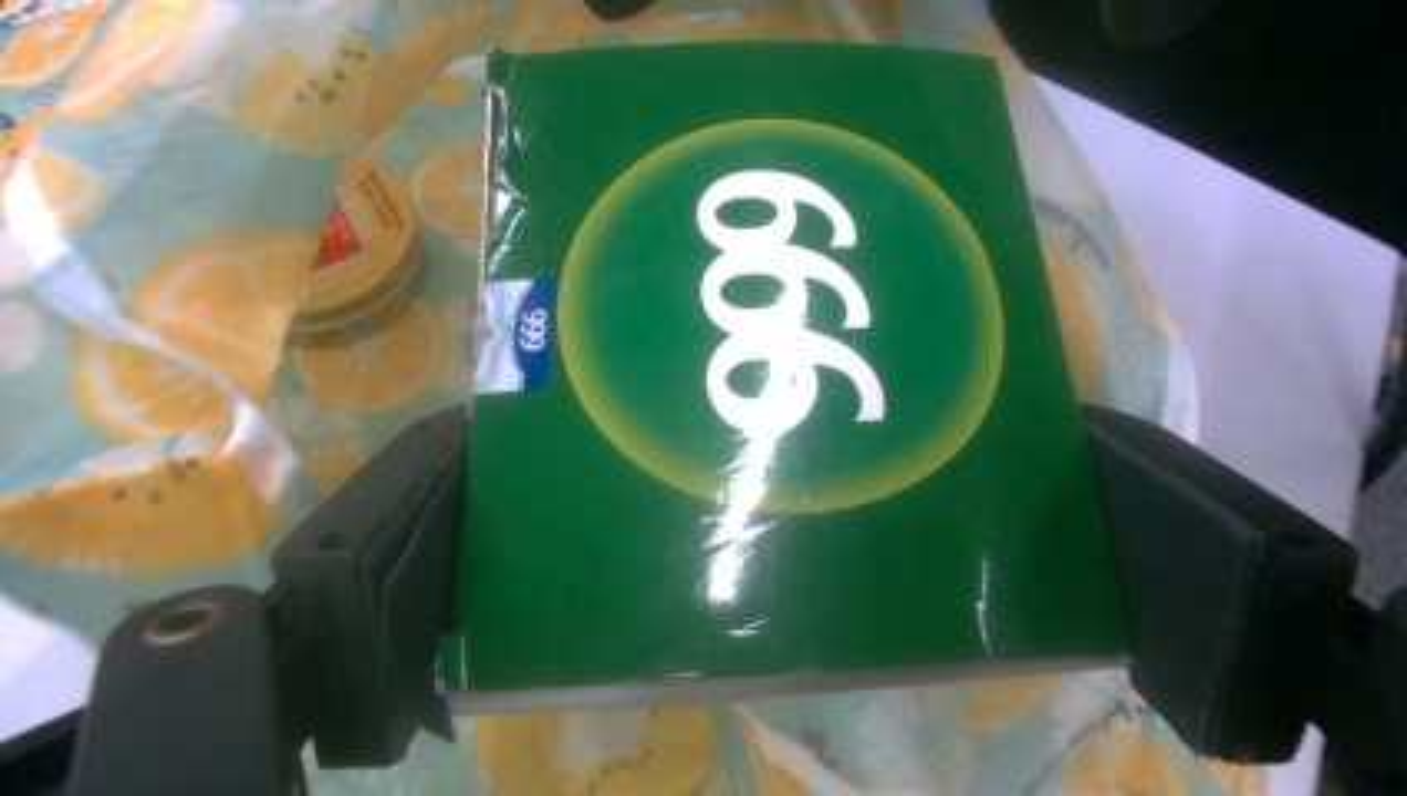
the smaller green box near (784, 505) camera distance = 7.3 centimetres
the smaller green box near (784, 505) est. width = 6.5 centimetres
